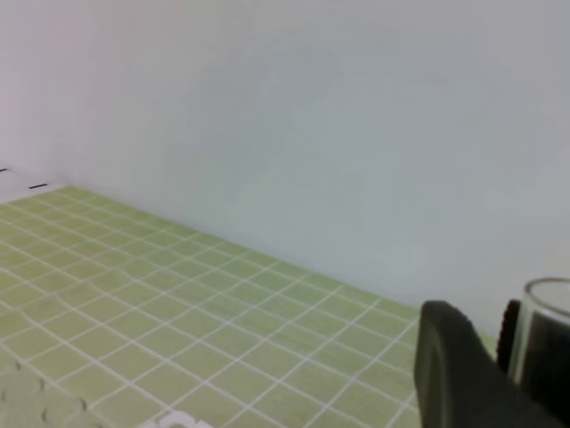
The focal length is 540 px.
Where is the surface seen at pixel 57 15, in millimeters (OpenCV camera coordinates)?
(-335, -328, 839)

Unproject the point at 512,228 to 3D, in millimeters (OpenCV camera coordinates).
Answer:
(217, -1, 500)

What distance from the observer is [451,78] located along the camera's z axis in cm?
49.2

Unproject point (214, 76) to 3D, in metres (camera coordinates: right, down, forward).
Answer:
(-0.076, -0.190, 0.674)

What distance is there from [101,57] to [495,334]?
0.650 m

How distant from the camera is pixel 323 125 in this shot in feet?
1.948

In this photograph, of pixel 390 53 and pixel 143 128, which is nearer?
pixel 390 53

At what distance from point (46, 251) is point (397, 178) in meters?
0.449

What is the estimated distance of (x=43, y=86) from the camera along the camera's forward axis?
92.5cm

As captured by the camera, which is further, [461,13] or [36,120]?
[36,120]

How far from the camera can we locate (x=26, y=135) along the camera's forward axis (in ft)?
3.317

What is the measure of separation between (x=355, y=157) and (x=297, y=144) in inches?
3.11

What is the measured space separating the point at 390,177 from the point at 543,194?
145 millimetres

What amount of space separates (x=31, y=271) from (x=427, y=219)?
0.455m

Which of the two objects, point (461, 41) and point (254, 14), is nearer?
point (461, 41)

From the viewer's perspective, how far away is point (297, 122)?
2.020 ft

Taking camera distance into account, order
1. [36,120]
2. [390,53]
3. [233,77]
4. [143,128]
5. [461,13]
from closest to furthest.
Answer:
1. [461,13]
2. [390,53]
3. [233,77]
4. [143,128]
5. [36,120]

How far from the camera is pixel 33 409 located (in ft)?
1.384

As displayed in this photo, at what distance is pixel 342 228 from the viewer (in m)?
0.620

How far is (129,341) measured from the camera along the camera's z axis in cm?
51.0

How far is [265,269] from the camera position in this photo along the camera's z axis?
66.2cm

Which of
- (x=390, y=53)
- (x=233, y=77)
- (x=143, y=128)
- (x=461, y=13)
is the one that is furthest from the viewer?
(x=143, y=128)
